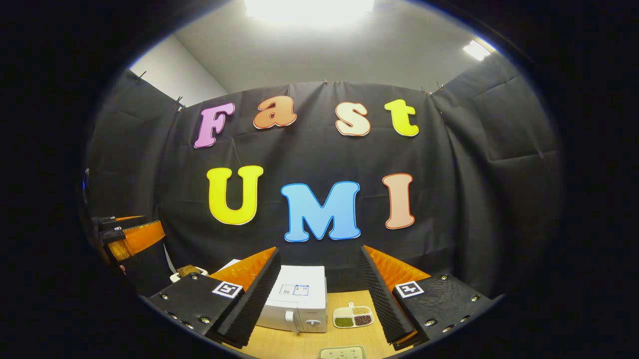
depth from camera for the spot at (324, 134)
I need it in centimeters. 74.8
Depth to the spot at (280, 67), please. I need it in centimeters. 149.5
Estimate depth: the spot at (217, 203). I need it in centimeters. 63.2
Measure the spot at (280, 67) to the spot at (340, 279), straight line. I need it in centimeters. 247.1
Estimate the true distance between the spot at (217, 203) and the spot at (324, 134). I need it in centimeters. 64.0
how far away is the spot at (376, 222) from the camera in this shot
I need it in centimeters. 70.8
